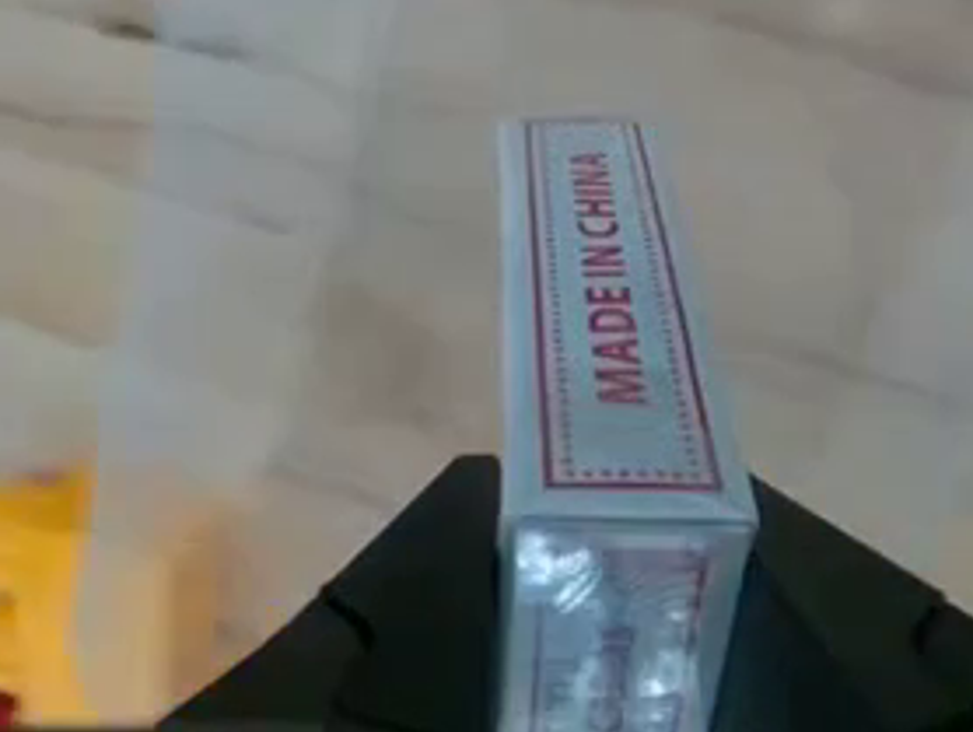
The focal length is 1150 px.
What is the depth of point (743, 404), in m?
0.256
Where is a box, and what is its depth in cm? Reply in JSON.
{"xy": [624, 495], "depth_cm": 8.2}
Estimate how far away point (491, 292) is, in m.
0.258
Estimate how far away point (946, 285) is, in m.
0.238
